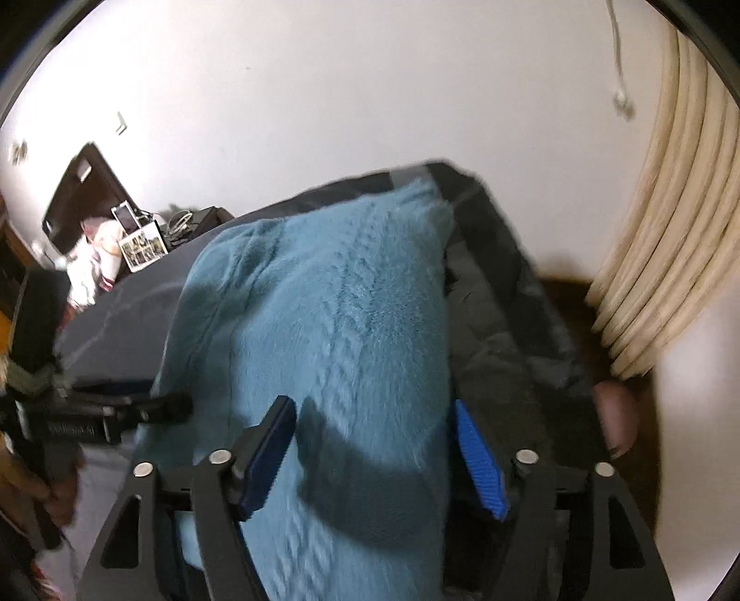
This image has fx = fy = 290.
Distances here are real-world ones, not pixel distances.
The straight-line distance between pixel (382,552) and pixel (366,133) is 0.829 metres.
The straight-line distance between pixel (321,444) and pixel (499,418) is 0.110 metres.
The straight-line distance between pixel (550,266) and pixel (389,395) is 1.074 metres.
The front-to-back separation from pixel (321,444) back to pixel (499,418) is 0.053 metres.
From the camera, pixel (366,133) is more distant than pixel (389,395) by 0.542 metres.
Pixel (194,445) lies at roughly 0.136 metres from the camera.
The depth at pixel (550,266) is 0.916 metres.
